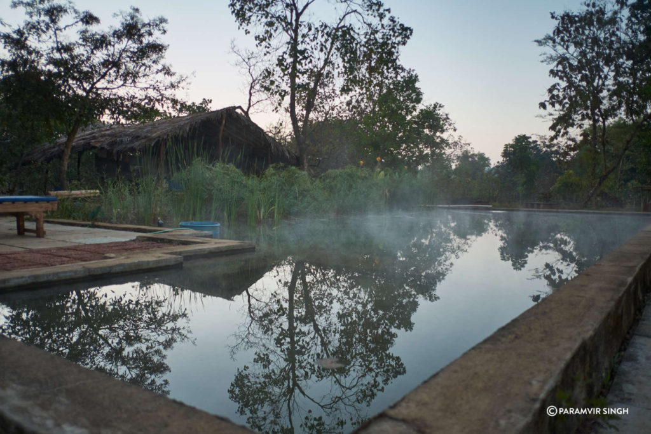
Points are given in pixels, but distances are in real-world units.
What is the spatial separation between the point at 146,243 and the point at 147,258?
1041 mm

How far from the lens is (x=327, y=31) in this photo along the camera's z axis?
12.5 m

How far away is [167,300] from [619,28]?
1640 cm

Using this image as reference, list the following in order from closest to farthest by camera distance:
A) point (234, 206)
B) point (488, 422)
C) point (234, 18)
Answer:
point (488, 422) → point (234, 206) → point (234, 18)

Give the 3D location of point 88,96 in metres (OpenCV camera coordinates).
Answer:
(-6.45, -3.28, 11.42)

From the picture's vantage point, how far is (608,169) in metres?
14.4

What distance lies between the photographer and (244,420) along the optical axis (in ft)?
3.96

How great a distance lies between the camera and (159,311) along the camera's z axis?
217 cm

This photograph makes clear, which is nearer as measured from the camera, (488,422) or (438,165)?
(488,422)

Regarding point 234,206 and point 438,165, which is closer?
point 234,206

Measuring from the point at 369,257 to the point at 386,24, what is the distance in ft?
35.8

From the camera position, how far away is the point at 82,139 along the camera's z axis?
39.2 ft

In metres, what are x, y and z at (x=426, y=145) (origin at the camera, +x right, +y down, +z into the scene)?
(6.63, -4.68, 27.64)

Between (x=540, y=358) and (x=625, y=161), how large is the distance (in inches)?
826

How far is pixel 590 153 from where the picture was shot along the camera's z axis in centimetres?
1523

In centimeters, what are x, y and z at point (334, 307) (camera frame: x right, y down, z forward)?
(5, 51, 238)

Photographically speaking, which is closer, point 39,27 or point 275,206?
point 275,206

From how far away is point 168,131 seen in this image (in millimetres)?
9219

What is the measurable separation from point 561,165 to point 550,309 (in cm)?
1608

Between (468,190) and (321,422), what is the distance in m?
19.7

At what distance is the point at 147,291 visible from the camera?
2541 millimetres

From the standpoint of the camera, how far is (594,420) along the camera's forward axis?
109cm

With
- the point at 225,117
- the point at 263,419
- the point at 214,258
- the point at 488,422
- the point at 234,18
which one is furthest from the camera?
the point at 234,18
